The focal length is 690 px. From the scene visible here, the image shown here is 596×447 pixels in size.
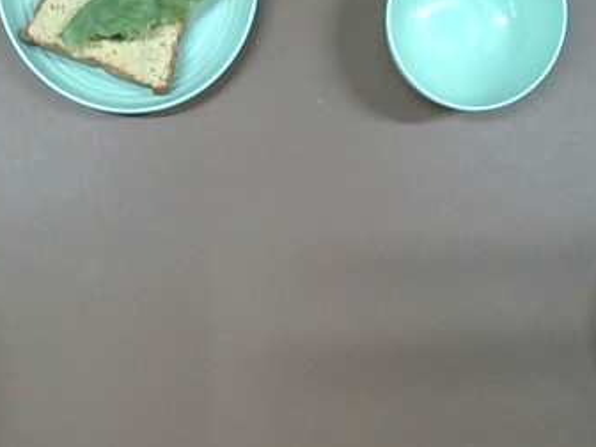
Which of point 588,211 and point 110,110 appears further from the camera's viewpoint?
point 588,211

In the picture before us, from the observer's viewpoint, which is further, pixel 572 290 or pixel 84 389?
pixel 572 290

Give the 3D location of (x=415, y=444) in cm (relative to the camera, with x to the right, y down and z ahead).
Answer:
(10.1, 19.0, 58.8)

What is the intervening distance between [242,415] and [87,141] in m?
0.260

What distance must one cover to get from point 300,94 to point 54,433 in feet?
1.140

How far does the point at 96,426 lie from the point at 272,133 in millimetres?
284

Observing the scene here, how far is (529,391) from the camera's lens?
0.598 meters

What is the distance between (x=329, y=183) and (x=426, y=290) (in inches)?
4.78

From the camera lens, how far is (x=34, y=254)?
545 millimetres

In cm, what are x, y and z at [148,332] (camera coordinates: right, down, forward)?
(-12.5, 9.0, 55.8)

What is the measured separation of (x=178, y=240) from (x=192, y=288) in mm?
41

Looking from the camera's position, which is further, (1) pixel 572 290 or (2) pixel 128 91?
(1) pixel 572 290

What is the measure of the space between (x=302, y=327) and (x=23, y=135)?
0.902 feet

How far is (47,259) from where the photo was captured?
0.546 meters

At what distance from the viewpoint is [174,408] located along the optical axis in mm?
562

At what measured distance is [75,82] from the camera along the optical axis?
534mm

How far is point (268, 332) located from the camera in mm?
569

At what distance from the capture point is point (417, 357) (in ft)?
1.921

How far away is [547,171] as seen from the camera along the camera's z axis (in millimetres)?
593

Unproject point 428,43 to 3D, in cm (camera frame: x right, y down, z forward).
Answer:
(10.1, -14.0, 56.3)

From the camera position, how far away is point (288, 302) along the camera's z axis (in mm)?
571
